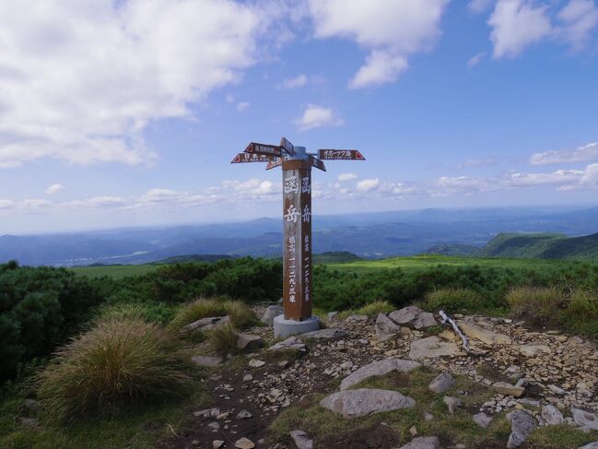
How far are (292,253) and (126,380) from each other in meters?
3.70

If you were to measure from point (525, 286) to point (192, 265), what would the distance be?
31.3 feet

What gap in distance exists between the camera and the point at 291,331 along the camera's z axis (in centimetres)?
750

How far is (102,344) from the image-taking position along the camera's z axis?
513 centimetres

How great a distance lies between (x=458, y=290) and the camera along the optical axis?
8.54 m

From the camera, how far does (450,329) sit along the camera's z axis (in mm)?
6852

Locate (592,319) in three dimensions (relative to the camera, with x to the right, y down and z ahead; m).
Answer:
(4.83, 1.57, 6.52)

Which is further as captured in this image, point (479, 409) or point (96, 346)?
point (96, 346)

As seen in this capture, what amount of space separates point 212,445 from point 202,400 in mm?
1129

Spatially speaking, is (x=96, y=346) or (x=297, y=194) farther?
(x=297, y=194)

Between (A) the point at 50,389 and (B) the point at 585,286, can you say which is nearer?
(A) the point at 50,389

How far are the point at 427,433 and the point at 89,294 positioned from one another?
7.60m

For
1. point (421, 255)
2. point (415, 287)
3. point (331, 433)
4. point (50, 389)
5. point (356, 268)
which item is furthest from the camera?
point (421, 255)

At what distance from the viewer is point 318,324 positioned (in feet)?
25.4

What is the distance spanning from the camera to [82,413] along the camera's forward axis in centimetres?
476

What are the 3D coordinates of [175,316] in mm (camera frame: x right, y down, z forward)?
(-2848, 2128, 9128)

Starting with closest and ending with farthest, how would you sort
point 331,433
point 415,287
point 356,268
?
point 331,433, point 415,287, point 356,268

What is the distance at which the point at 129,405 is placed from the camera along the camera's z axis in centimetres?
494

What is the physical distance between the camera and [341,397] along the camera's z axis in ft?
15.1

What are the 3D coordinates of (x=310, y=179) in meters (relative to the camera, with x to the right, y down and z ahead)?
(0.21, -0.87, 7.66)

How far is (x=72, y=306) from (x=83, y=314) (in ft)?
0.87

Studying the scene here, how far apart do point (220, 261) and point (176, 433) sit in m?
9.62

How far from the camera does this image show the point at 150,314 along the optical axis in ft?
27.9
